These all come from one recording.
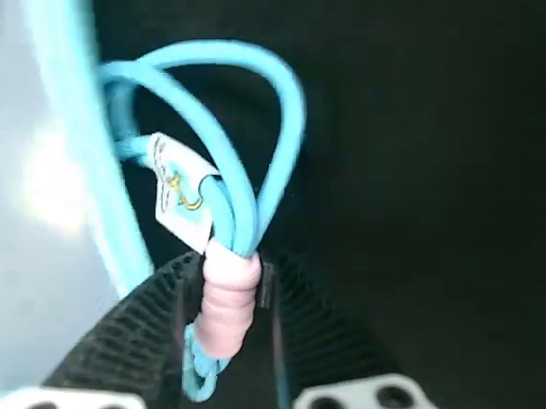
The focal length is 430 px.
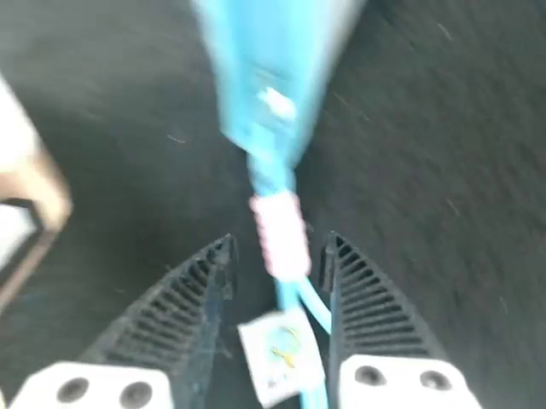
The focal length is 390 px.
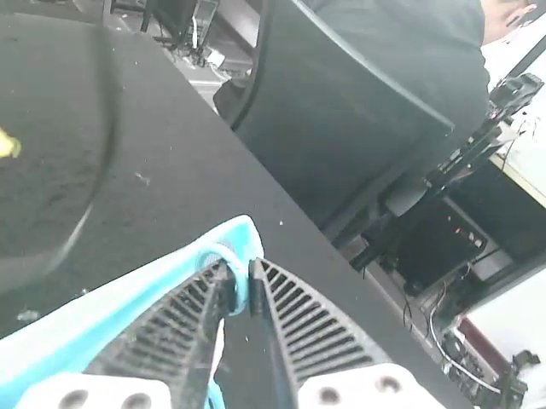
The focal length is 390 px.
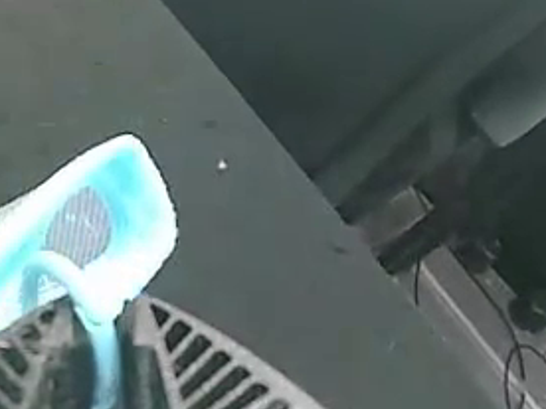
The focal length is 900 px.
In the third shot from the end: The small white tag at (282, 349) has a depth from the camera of 16.0 cm.
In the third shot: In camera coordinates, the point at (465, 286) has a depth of 182.5 cm.
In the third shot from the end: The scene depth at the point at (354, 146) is 17.5 cm.
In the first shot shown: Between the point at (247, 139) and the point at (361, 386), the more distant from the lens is the point at (247, 139).
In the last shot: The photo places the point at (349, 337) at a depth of 47.9 cm.
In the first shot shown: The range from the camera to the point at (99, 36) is 14.3 cm.
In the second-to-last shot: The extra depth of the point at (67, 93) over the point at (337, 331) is 40.8 cm.
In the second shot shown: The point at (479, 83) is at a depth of 18.2 cm.
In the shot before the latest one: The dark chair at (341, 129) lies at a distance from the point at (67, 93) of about 44.5 cm.
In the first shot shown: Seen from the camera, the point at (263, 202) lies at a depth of 12.2 cm.
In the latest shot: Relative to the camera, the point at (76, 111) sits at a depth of 47.3 cm.
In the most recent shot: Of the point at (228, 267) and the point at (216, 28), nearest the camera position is the point at (228, 267).
